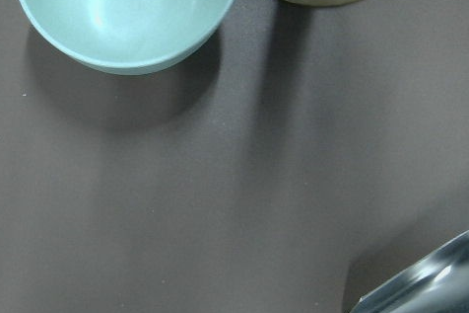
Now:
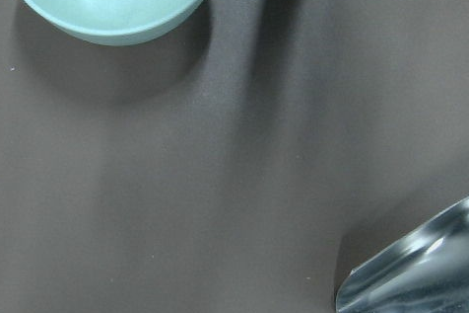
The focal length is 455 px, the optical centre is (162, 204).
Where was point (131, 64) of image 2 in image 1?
[141, 91]
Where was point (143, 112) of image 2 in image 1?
[153, 138]
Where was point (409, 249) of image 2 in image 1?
[417, 276]
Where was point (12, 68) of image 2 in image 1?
[21, 91]
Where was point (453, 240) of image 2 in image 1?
[461, 268]
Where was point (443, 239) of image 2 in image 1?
[451, 267]
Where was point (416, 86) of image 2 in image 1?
[422, 114]
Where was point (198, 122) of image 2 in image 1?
[207, 149]
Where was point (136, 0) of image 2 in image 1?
[146, 28]
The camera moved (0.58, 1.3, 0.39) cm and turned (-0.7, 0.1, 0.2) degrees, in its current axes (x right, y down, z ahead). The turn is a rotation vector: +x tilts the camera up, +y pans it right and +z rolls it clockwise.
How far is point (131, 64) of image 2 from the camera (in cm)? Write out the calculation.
In image 1: (141, 91)
Lens distortion: small
With the camera's turn undone = (141, 91) rotated by (0.7, -0.1, -0.2) degrees = (140, 85)
Parallax in y = 85 - 64 = 21 px
Pixels from centre = 85 - 204 = -119 px
Depth = (focal length * move down - pixels from centre * move ahead) / parallax = (455 * 1.3 - (-119) * 0.39) / 21 = (591.5 - (-46.41)) / 21 = 637.91 / 21 = 30.4 cm
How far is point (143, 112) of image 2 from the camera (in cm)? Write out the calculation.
In image 1: (153, 138)
Lens distortion: small
With the camera's turn undone = (153, 138) rotated by (0.7, -0.1, -0.2) degrees = (152, 132)
Parallax in y = 132 - 112 = 20 px
Pixels from centre = 132 - 204 = -72 px
Depth = (focal length * move down - pixels from centre * move ahead) / parallax = (455 * 1.3 - (-72) * 0.39) / 20 = (591.5 - (-28.08)) / 20 = 619.58 / 20 = 31.0 cm
